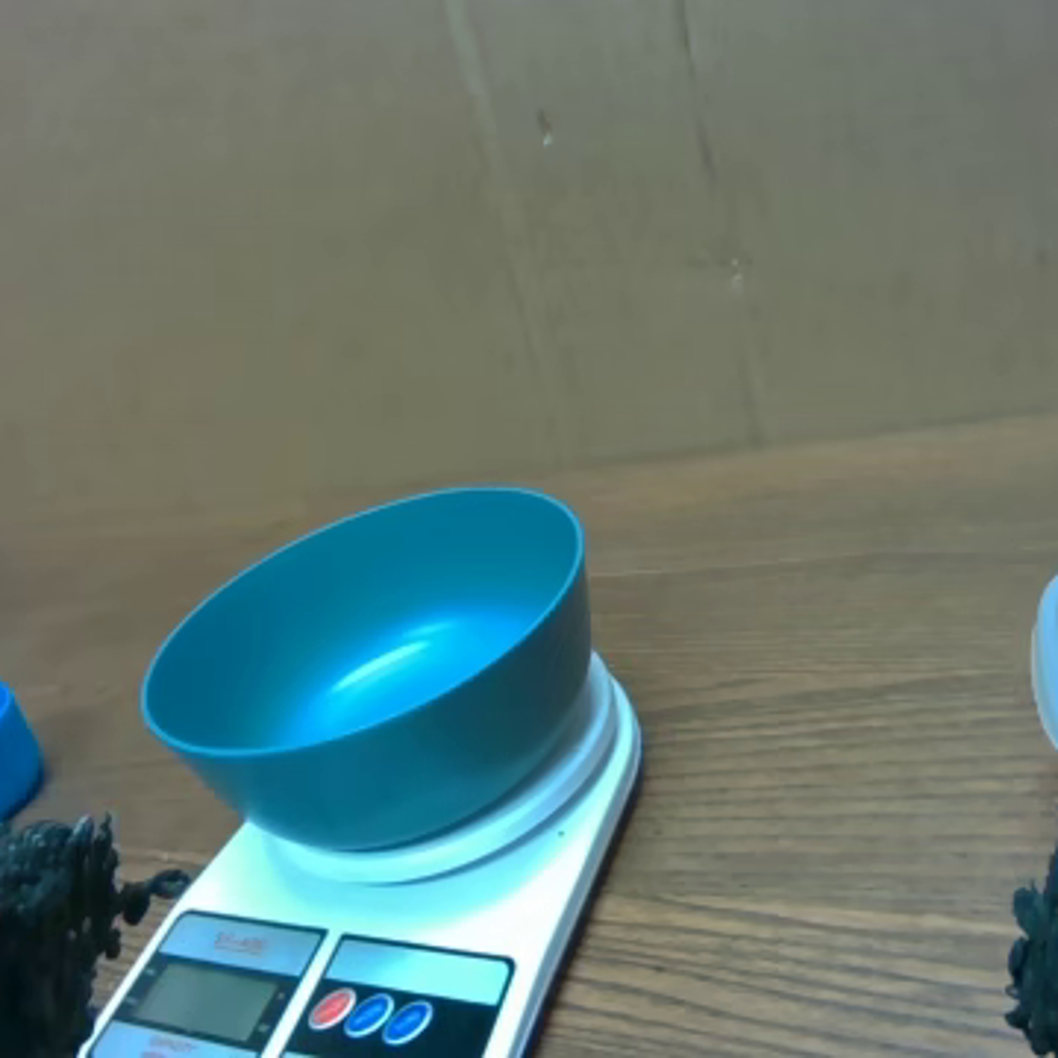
**Question:** Suppose a robot must pull the bowl at (x=365, y=680), not push it, so it ends up further off-centre in the image. Which side of the bowl at (x=365, y=680) should the gripper hold, left or right? Return JSON.
**Answer:** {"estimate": "left"}

**Question:** Which way should the camera pan to push the bowl at (x=365, y=680) further from the centre of the view, left or right? Return JSON.
**Answer:** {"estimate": "right"}

